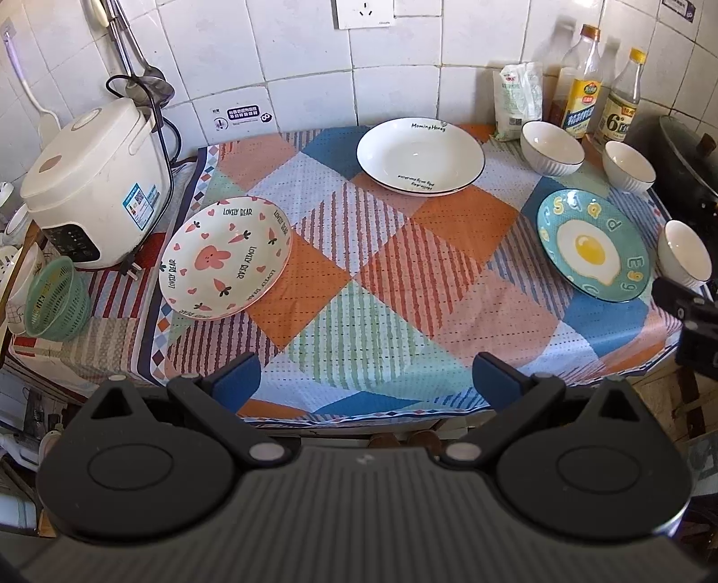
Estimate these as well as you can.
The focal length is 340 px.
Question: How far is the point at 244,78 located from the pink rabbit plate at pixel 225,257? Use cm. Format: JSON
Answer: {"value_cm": 32.3}

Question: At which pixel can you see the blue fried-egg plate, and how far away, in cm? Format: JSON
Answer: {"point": [593, 249], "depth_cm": 40.5}

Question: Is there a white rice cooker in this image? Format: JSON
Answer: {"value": true}

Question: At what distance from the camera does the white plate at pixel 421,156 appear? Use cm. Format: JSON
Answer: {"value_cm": 52.8}

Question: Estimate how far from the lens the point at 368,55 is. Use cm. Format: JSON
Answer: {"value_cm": 47.2}

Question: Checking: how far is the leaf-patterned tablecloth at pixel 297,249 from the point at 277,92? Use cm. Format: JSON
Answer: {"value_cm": null}

